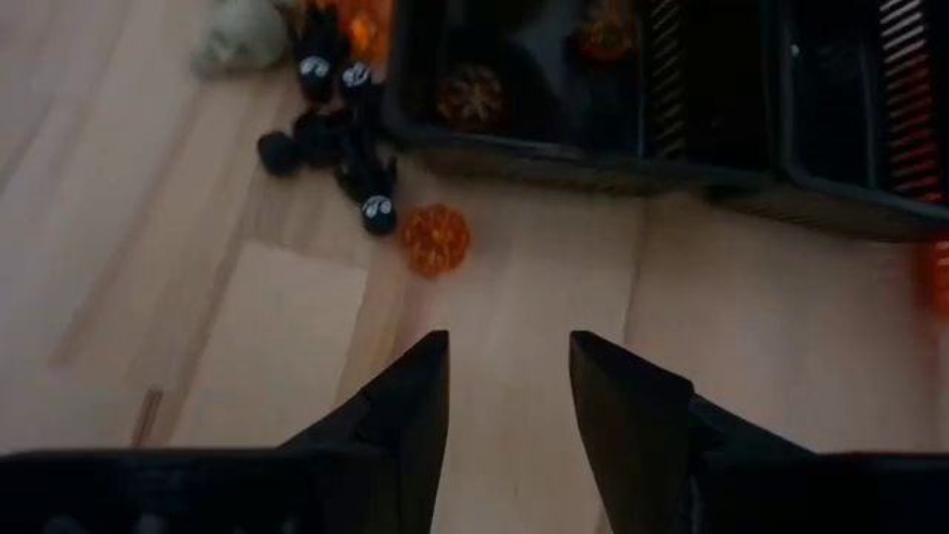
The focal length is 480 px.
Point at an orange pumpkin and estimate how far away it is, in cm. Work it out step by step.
Location: (435, 236)
Edges: (425, 206), (447, 272)
Size in pixels = √((447 - 425)² + (272 - 206)²) = 70 px
Physical size ≈ 2.4 cm
Distance from the camera = focal length × physical size / size in pixels = 480 × 2.4 / 70 = 16.5 cm
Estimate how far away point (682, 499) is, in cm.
6.3
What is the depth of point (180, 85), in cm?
16.4
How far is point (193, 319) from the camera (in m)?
0.150
